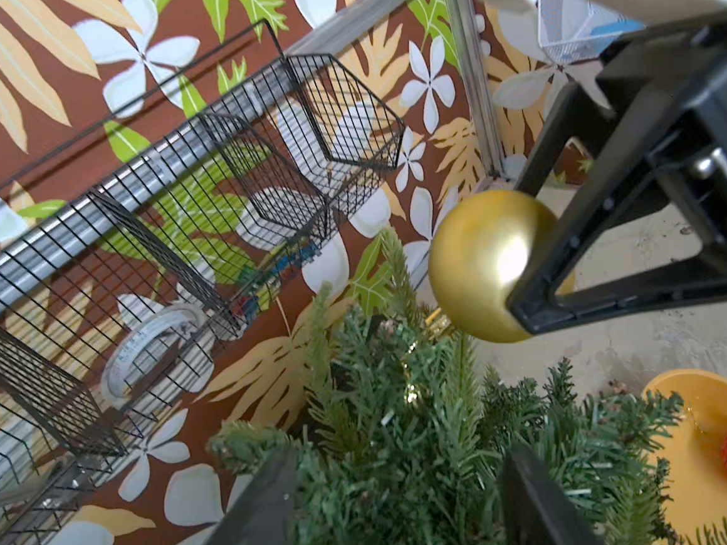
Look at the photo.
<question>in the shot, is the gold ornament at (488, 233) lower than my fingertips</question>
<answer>no</answer>
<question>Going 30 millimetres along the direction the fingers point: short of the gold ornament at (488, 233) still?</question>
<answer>yes</answer>
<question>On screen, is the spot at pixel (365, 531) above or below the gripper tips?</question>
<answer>below</answer>
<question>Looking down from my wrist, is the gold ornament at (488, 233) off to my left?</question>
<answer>no</answer>
